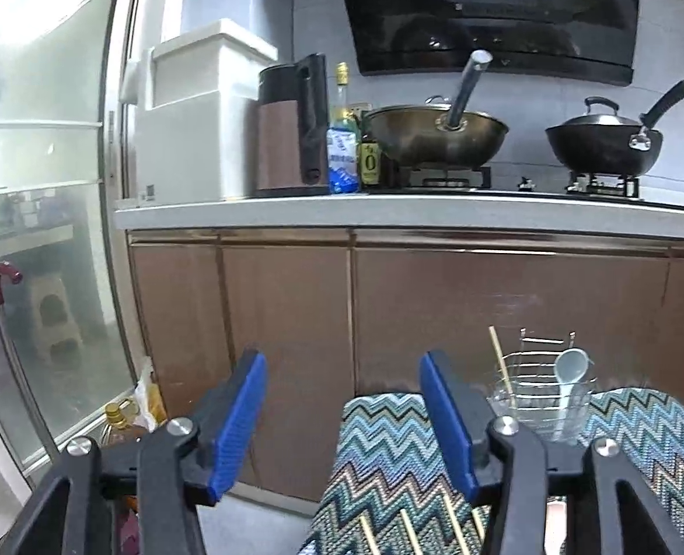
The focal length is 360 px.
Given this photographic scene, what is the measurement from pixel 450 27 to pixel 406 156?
0.47 meters

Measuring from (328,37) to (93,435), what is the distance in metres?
1.43

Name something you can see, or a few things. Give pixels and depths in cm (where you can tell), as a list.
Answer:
- pale spoon (571, 372): 39.9 cm
- wire utensil rack (541, 396)
- zigzag-patterned cloth (384, 460): 44.5 cm
- glass (503, 399)

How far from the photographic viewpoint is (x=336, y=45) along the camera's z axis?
1.02 metres

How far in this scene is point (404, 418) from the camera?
21.22 inches

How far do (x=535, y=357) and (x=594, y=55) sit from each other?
0.92 m

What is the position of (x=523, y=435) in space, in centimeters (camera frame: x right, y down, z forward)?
(4.5, 3.9, 7.4)

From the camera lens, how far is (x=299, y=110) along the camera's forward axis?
0.59 m

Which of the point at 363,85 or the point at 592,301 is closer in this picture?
the point at 592,301

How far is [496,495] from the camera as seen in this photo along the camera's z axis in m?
0.07

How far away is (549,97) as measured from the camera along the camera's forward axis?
874 millimetres

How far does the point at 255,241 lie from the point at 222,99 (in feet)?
0.90

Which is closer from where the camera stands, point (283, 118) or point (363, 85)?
point (283, 118)

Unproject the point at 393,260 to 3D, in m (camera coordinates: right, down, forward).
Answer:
(0.080, -0.027, 0.561)

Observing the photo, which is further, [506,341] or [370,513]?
[506,341]

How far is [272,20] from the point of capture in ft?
2.87

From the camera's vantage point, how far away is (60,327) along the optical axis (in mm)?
739

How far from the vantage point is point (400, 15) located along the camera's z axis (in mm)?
795
